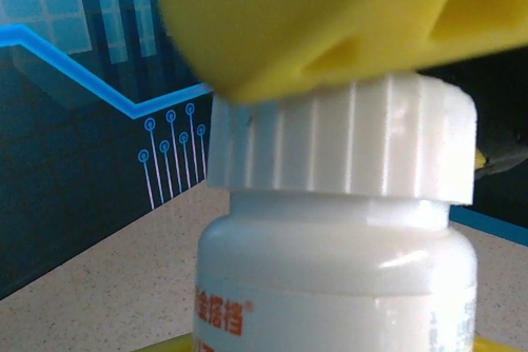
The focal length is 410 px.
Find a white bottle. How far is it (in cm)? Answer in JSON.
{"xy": [335, 276], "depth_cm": 4.6}
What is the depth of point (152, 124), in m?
0.54
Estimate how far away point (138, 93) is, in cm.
50.9
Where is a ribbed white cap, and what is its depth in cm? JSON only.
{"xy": [392, 136], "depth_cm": 4.8}
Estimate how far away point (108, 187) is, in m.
0.51
